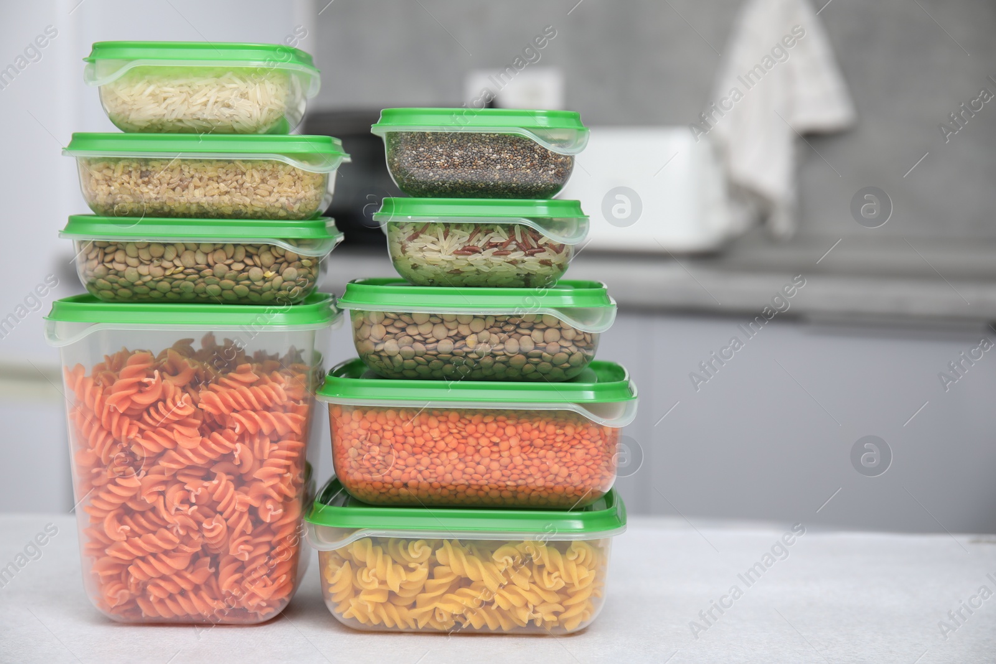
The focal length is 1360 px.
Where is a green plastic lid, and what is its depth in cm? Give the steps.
Position in the image: (454, 523)
Opposite edges: (305, 519), (625, 523)
Apparent size = √((625 - 305)² + (523 - 519)²) = 320 px
Real size ≈ 14.2 cm
Depth = focal length · real size / apparent size = 1360 · 14.2 / 320 = 60.4 cm
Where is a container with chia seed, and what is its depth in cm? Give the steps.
Position in the image: (481, 151)
Opposite edges: (386, 147), (579, 151)
Apparent size = √((579 - 386)² + (151 - 147)²) = 193 px
Real size ≈ 8.8 cm
Depth = focal length · real size / apparent size = 1360 · 8.8 / 193 = 62.0 cm
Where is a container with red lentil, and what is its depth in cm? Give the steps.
Position in the image: (476, 437)
Opposite edges: (333, 437), (617, 437)
Apparent size = 617 - 333 = 284 px
Real size ≈ 12.6 cm
Depth = focal length · real size / apparent size = 1360 · 12.6 / 284 = 60.3 cm
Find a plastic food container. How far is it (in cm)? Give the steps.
Position in the image: (189, 452)
Opposite edges: (189, 305), (192, 622)
Apparent size = √((192 - 189)² + (622 - 305)²) = 317 px
Real size ≈ 14.1 cm
Depth = focal length · real size / apparent size = 1360 · 14.1 / 317 = 60.5 cm
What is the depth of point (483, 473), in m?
0.602
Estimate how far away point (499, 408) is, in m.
0.603
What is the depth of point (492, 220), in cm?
61.2
